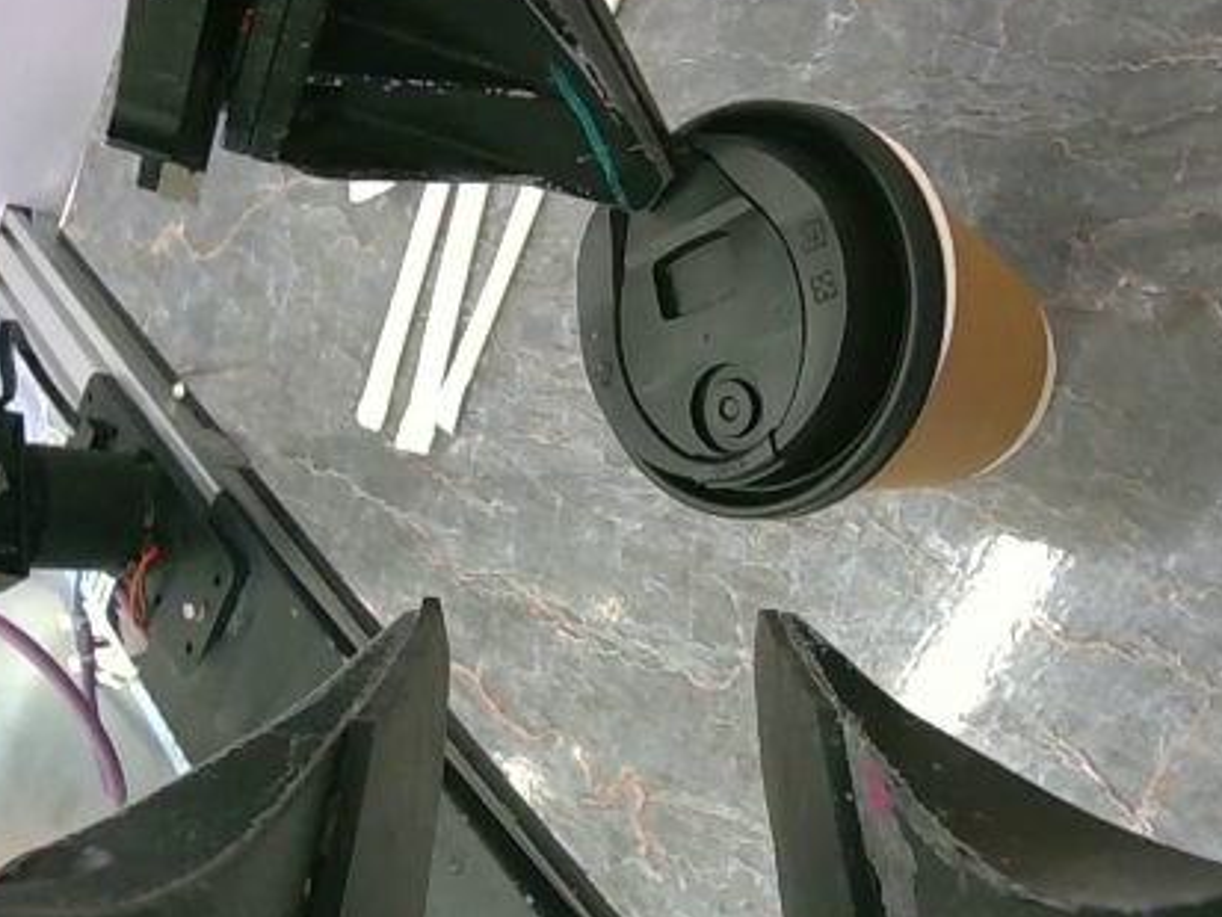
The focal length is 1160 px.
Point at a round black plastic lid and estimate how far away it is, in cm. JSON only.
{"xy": [761, 315], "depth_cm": 23.2}
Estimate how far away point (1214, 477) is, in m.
0.276
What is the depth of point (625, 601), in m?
0.395
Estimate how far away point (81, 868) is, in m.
0.071
